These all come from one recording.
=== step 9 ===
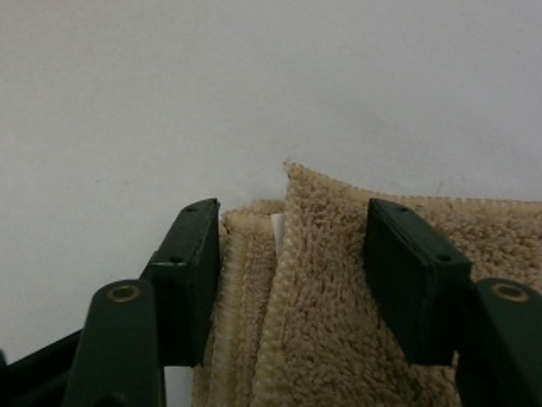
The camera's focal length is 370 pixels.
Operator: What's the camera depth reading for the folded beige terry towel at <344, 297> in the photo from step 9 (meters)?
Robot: 0.092
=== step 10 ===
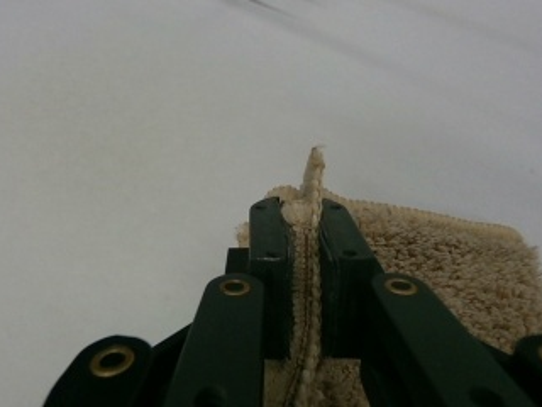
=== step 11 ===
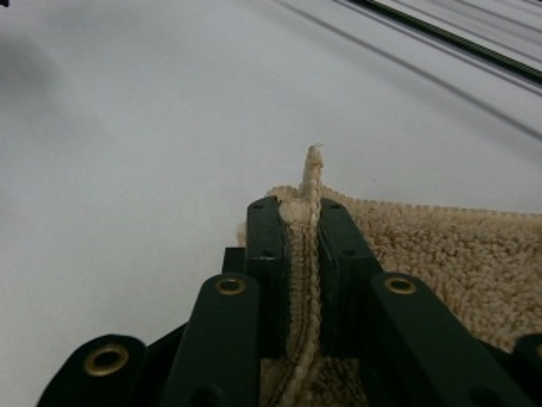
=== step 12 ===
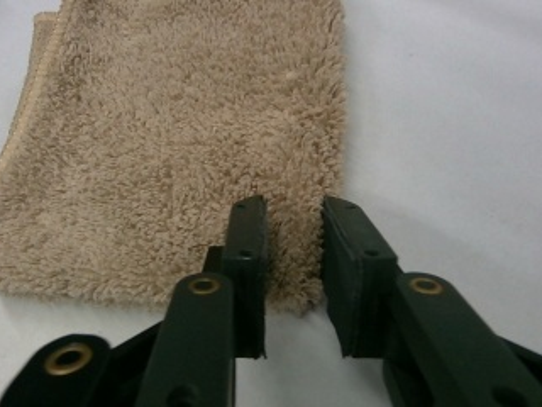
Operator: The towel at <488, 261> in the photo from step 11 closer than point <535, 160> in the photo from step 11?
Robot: yes
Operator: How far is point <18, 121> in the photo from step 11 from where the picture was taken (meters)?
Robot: 0.192
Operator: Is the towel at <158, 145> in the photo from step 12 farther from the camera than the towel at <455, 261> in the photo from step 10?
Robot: no
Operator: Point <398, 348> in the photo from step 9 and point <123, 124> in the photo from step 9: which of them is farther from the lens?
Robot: point <123, 124> in the photo from step 9
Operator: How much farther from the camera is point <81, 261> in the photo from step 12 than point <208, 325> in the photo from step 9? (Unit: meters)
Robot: 0.026
